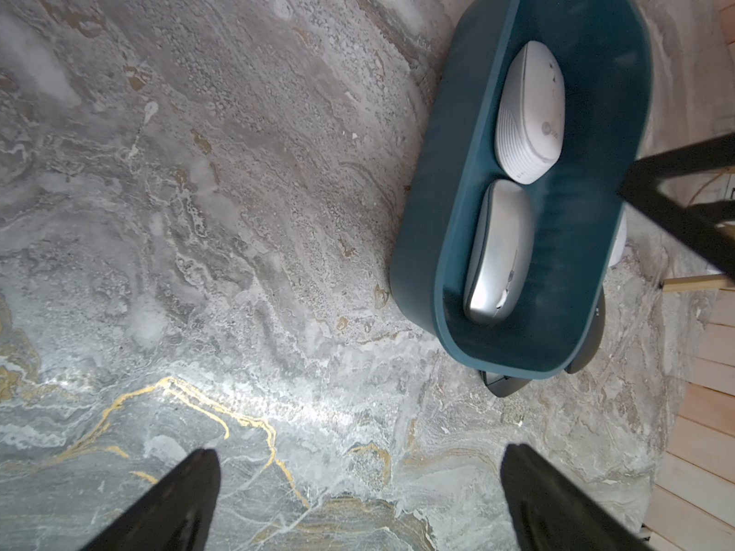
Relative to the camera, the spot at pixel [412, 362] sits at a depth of 24.1 centimeters.
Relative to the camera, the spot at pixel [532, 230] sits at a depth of 25.8 centimeters.
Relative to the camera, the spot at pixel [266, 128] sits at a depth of 16.9 centimeters.
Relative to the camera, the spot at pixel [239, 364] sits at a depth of 17.7 centimeters.
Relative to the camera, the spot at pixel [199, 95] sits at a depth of 15.2 centimeters.
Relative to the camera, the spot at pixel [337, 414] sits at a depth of 21.4 centimeters.
